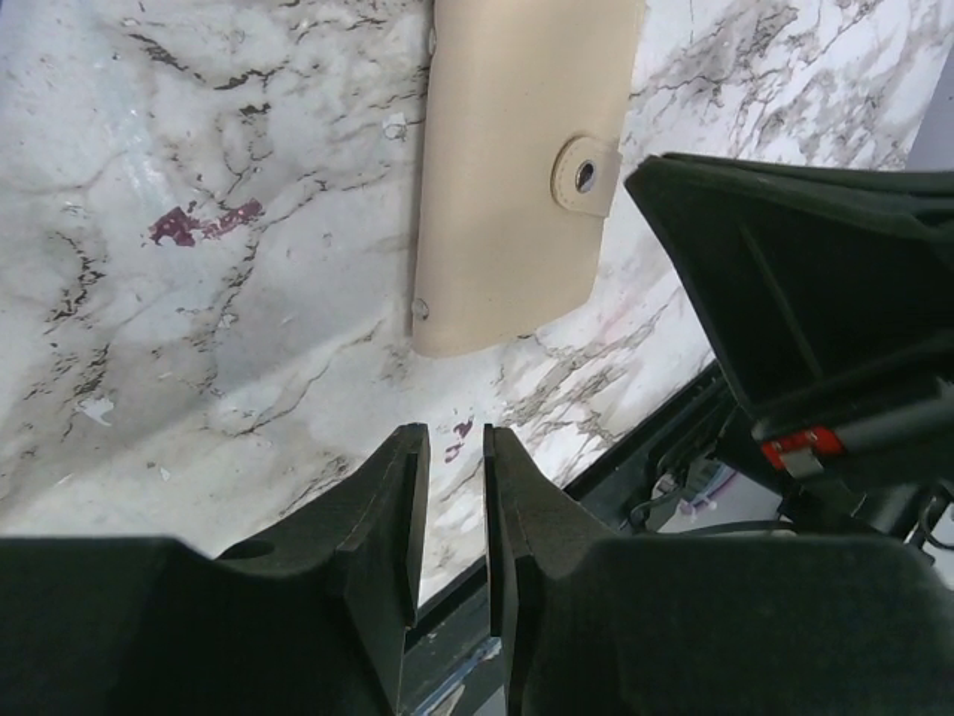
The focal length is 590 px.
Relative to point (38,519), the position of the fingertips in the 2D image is higher.
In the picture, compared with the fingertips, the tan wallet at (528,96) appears higher.
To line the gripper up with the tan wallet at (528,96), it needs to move 1.9cm right.
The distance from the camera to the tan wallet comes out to 15.8cm.
